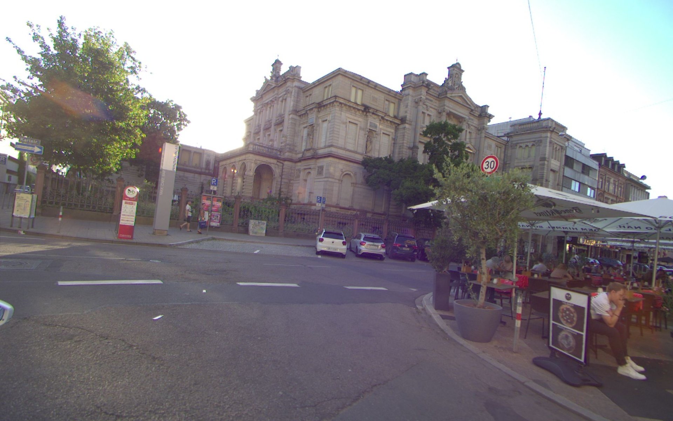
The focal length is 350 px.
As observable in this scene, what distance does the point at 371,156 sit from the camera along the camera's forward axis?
3725 cm

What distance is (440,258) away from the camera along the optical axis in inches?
311

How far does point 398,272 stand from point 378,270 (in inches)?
38.4

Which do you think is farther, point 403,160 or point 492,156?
point 403,160

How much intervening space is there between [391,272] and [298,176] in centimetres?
2622

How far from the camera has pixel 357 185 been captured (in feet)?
120

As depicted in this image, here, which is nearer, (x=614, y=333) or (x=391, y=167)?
(x=614, y=333)

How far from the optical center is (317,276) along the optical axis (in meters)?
10.9

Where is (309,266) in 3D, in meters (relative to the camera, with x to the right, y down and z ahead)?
(-1.13, 1.75, 13.57)

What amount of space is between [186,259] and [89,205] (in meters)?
12.4

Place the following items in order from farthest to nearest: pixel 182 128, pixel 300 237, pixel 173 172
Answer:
pixel 182 128
pixel 300 237
pixel 173 172

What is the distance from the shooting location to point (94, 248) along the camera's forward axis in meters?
11.5

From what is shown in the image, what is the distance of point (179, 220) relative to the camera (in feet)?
70.0

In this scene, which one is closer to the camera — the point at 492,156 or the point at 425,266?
the point at 492,156

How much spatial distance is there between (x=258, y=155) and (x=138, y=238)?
78.7 ft

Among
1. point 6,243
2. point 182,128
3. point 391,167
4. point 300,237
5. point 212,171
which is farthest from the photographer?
point 212,171

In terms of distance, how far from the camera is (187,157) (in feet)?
221

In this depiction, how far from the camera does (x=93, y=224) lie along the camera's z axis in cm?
1884

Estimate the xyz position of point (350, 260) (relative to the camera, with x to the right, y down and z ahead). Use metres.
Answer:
(0.73, 2.26, 20.08)

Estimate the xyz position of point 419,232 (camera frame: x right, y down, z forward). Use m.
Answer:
(9.54, 1.43, 40.38)

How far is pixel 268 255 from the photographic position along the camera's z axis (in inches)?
667

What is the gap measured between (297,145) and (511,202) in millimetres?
36706

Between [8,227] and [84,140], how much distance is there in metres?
5.91
